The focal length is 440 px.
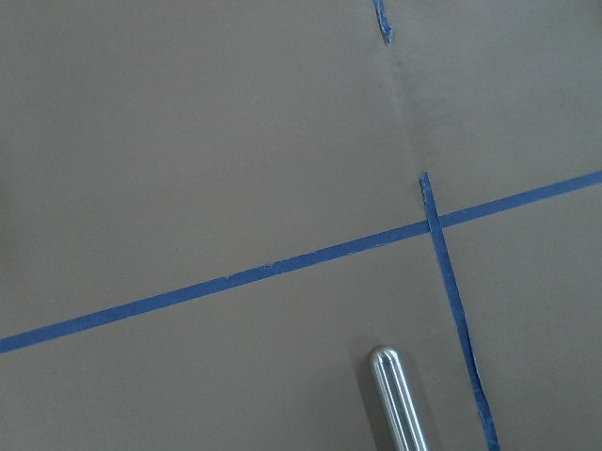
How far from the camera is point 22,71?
0.311 metres

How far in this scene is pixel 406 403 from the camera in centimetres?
32.2

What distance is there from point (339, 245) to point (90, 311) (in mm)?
187

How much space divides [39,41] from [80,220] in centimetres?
13.2

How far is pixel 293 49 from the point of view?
33.5cm

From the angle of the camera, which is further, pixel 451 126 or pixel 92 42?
pixel 451 126

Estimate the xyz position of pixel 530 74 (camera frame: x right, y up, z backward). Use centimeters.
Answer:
(18.7, 12.6, -35.7)

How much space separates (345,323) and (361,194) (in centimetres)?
10.1

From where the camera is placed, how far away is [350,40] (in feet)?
1.116

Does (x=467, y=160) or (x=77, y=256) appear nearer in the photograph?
(x=77, y=256)

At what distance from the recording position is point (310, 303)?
13.08 inches

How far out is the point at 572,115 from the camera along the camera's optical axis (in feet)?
1.185

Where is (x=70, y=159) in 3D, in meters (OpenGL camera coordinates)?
(-0.166, 0.049, -0.314)

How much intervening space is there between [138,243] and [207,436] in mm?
150

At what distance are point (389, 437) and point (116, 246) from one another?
25.1cm

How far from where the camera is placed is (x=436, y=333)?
343 millimetres

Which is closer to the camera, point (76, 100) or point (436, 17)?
point (76, 100)

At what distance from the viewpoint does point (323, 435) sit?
1.087 ft

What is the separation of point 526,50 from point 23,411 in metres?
0.472

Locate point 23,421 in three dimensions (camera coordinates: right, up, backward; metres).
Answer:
(-0.196, -0.137, -0.306)

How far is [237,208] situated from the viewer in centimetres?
32.7
